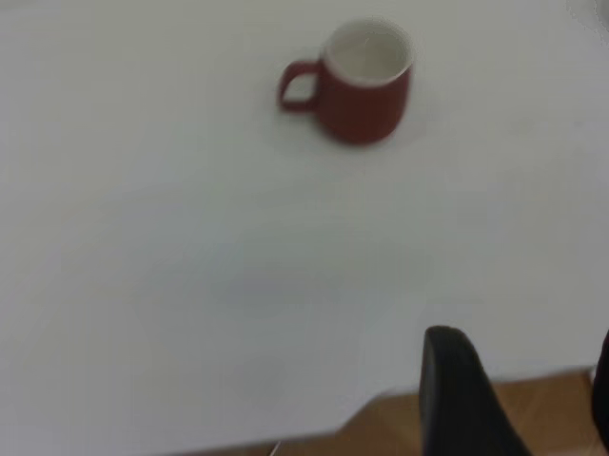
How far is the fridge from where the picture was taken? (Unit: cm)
I can't answer that: there isn't a fridge in the photo.
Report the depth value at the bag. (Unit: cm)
The camera can't see the bag from here.
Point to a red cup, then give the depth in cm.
(x=357, y=85), 49.5 cm
